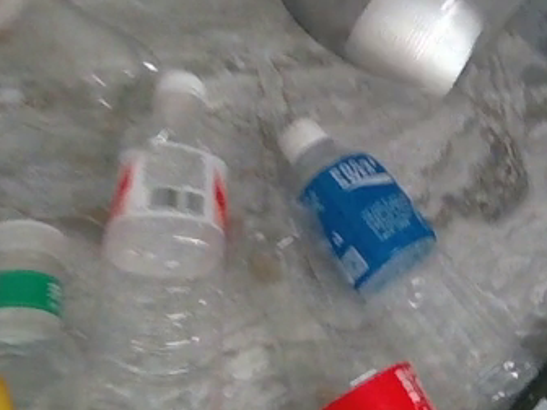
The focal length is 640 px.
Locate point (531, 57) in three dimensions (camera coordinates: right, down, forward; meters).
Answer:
(0.263, -0.150, 0.626)

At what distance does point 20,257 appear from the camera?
30.6 centimetres

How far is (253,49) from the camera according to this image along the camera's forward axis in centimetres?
50.5

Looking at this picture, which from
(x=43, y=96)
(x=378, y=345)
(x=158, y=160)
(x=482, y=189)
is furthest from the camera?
(x=482, y=189)

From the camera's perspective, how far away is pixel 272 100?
0.480 meters

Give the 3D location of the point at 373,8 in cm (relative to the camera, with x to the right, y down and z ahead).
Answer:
(7.5, -14.6, 46.5)

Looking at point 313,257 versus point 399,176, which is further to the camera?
point 399,176

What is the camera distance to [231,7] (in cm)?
52.6

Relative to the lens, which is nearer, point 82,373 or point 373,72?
point 82,373

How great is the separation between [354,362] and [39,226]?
0.625 ft

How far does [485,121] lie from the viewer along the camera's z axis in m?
0.545

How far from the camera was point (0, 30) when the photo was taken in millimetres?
419

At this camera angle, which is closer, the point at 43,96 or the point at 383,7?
the point at 43,96

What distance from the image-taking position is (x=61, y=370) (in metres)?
0.331

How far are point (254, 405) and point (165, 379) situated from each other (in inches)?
2.83

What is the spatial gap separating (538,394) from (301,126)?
21.4cm

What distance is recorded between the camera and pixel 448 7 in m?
0.447

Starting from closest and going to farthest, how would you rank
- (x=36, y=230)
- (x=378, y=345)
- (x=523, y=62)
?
1. (x=36, y=230)
2. (x=378, y=345)
3. (x=523, y=62)

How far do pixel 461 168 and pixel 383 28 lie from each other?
5.03 inches

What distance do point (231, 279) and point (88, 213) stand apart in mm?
92

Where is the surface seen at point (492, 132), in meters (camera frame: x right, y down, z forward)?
(0.190, -0.063, 0.540)

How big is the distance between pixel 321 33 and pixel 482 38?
0.131 metres

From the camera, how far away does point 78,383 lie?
331 mm
